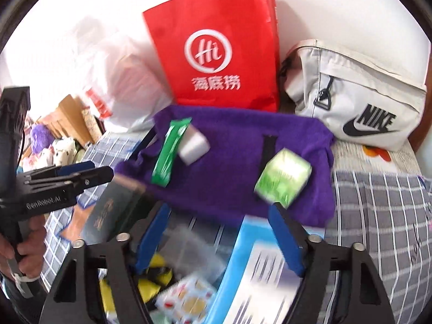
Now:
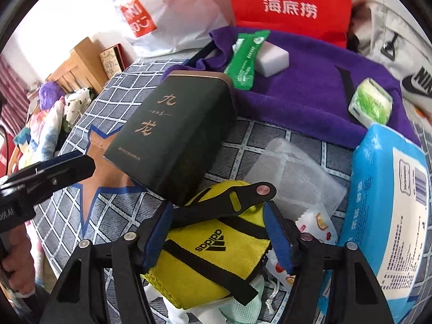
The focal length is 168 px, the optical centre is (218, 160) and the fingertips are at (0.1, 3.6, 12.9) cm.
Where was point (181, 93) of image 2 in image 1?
[116, 199]
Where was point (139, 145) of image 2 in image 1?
[96, 234]
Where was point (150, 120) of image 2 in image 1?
[100, 220]
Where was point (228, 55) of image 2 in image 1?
[162, 143]
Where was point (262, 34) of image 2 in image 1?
[186, 122]
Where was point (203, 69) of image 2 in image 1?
[140, 163]
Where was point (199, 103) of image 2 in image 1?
[122, 210]
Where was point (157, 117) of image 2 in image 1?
[103, 218]
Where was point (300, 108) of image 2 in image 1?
[192, 206]
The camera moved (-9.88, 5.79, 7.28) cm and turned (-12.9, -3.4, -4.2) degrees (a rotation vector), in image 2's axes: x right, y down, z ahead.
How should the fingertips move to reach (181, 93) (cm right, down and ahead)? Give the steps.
Same point in image 1: (116, 199)
Lens distortion: too large to triangulate
Depth ≈ 13.6 cm
Right of the camera ≈ -3.3 cm
Down from the camera ≈ -5.9 cm
Offset = (right, down, depth) - fingertips = (-3.3, -5.9, 13.6) - (0.1, 3.6, 12.9) = (-3.4, -9.5, 0.7) cm
Would closing now pinch that exact spot? no
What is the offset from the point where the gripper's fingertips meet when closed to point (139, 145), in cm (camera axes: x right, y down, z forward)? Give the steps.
Same point in image 1: (96, 234)
Lens distortion: too large to triangulate
Depth ≈ 11.7 cm
Right of the camera ≈ -6.0 cm
Down from the camera ≈ -1.2 cm
Offset = (right, down, depth) - fingertips = (-6.0, -1.2, 11.7) - (0.1, 3.6, 12.9) = (-6.1, -4.8, -1.2) cm
Would closing now pinch that exact spot? no
